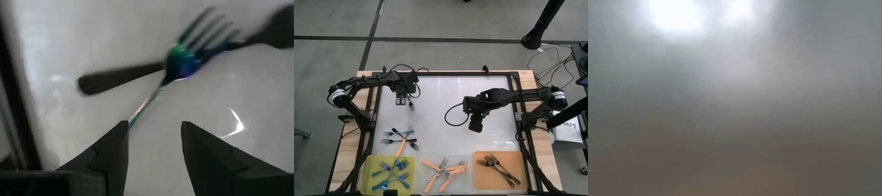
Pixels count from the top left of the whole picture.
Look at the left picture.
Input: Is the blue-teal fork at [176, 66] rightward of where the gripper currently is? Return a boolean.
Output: true
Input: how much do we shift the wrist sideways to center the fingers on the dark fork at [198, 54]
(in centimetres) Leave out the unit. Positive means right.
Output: 3.0
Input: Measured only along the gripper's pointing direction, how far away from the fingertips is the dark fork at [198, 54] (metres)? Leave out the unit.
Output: 0.038
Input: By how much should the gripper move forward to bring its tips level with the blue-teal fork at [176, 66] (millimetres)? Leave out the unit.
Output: 43
